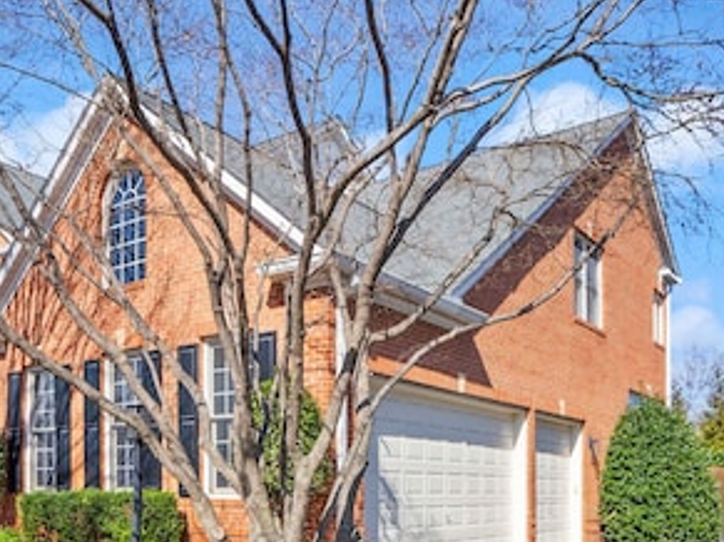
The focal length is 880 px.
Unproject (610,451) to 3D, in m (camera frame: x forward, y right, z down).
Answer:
(17.29, 4.88, 3.57)

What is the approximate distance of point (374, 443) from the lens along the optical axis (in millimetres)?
10582

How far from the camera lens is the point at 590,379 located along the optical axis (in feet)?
54.8

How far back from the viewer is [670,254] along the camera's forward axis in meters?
21.5

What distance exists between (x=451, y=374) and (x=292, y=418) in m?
6.86

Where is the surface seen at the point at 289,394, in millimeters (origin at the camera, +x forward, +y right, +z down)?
(5274, -441, 753)

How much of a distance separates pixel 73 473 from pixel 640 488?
10.4 meters

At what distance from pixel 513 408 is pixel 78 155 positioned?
7.48m

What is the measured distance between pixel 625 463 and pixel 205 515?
44.3 feet

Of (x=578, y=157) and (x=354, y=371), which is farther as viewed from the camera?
(x=578, y=157)

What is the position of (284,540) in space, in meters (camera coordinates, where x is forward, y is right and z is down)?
(4.91, -0.44, 1.56)

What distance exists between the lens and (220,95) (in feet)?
20.3

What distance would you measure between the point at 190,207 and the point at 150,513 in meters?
4.06

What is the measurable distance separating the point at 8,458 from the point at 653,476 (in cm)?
1160

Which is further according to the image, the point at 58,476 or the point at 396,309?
the point at 58,476

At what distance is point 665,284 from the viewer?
22.1m

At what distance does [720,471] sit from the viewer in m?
19.1

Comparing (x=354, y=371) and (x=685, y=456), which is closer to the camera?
(x=354, y=371)

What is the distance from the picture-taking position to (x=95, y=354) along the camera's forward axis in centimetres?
1292

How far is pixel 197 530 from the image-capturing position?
10805 mm

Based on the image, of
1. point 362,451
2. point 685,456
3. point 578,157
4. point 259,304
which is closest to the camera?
point 362,451

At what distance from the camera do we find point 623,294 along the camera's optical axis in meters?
19.1

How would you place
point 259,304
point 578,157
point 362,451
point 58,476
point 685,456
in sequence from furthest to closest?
point 685,456 → point 58,476 → point 259,304 → point 578,157 → point 362,451
